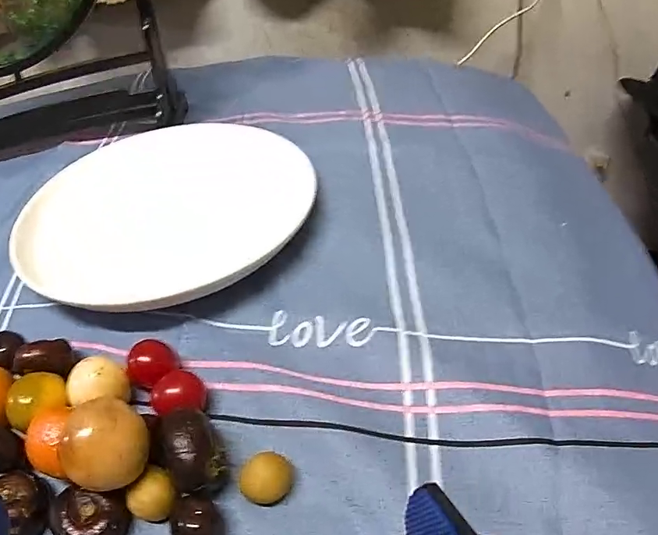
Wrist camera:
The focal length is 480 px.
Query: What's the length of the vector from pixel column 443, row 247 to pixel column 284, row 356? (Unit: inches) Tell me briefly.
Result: About 5.8 inches.
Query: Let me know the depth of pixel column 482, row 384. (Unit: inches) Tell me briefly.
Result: 10.4 inches or so.
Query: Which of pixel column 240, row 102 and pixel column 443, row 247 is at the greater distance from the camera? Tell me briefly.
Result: Pixel column 240, row 102, I'd say.
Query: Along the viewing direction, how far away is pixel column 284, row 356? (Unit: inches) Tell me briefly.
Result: Approximately 11.3 inches.
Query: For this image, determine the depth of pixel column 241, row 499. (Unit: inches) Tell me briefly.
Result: Maybe 8.6 inches.
